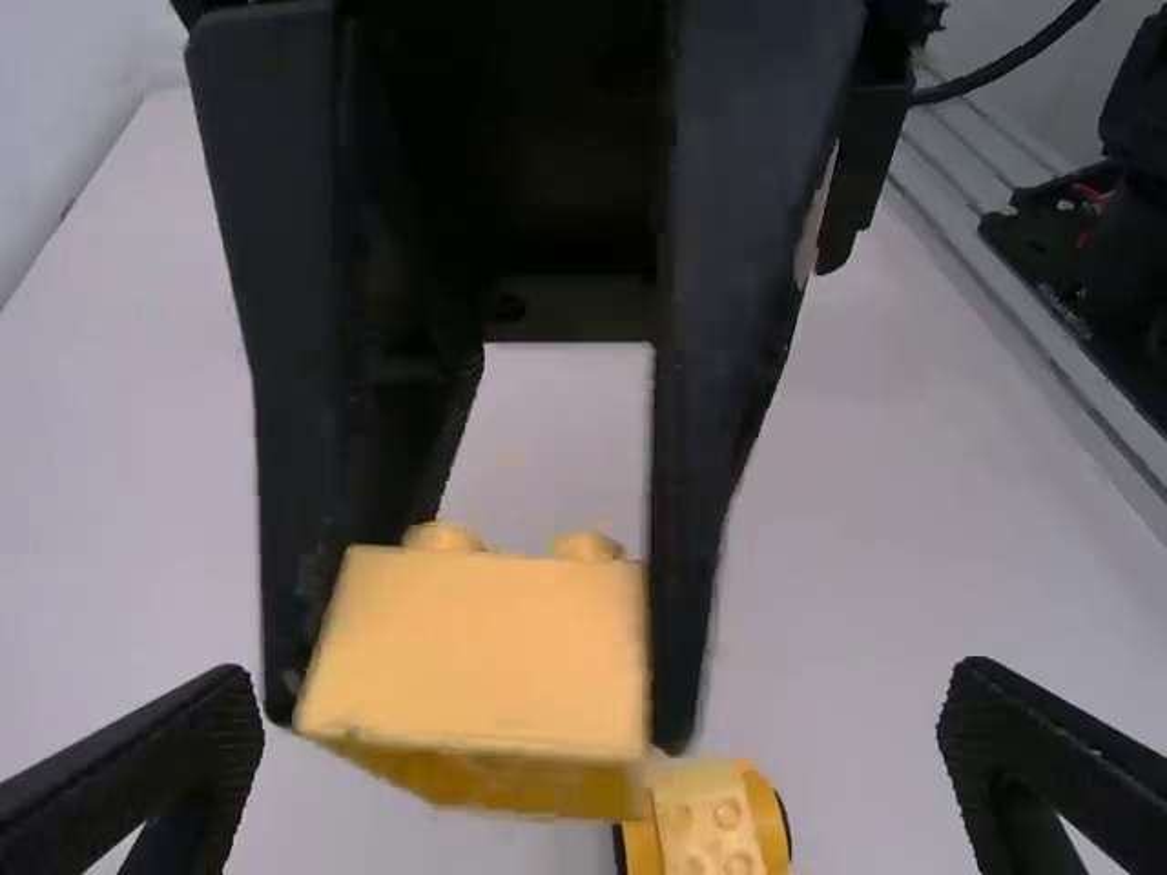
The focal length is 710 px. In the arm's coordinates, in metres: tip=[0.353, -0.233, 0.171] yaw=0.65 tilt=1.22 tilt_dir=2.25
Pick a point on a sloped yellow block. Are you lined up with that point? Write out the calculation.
Sloped yellow block: at (476, 675)
Where the gripper would land if it went straight down: (602, 702)
Offset right in the image: about -0.010 m
Offset up in the image: about -0.011 m, after correcting for the viewing angle (in raw pixels, the point is above the landing spot)
Image right, in the arm's axes = (cos(yaw), sin(yaw)) = (cos(0.65), sin(0.65)) = (0.796, 0.605)
Image up, in the arm's axes = (-sin(yaw), cos(yaw)) = (-0.605, 0.796)
Move = offset right * image right + offset up * image up = -0.010 * (0.796, 0.605) + (-0.011) * (-0.605, 0.796) = (-0.001, -0.015) m
Target = tip + move = (0.353, -0.233) + (-0.001, -0.015) = (0.352, -0.248) m
Distance to move = sqrt((-0.001)^2 + (-0.015)^2) = 0.015 m
Lined up (within 0.02 m)? 0.015 < 0.02, so yes
